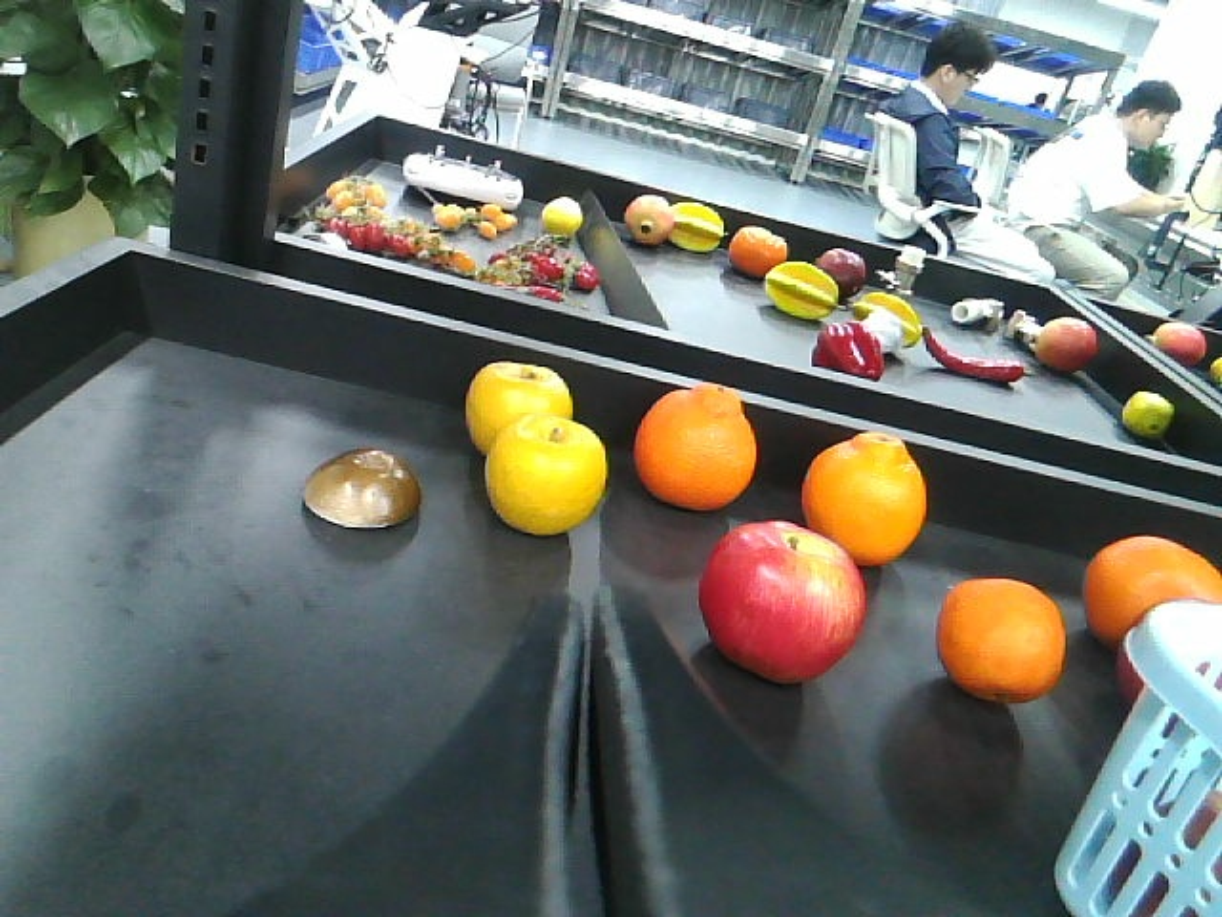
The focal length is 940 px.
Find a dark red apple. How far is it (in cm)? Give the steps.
Location: (1066, 344)
Edge pixels: (1065, 318), (1065, 371)
Span in pixels = 371 - 318 = 53 px
True span ≈ 7.6 cm
Distance = focal length · true span / span in pixels = 940 · 7.6 / 53 = 134.8 cm
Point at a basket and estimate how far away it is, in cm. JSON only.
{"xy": [1142, 845], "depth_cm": 41.1}
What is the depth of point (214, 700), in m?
0.439
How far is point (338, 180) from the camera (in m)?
1.203
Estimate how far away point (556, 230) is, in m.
1.345
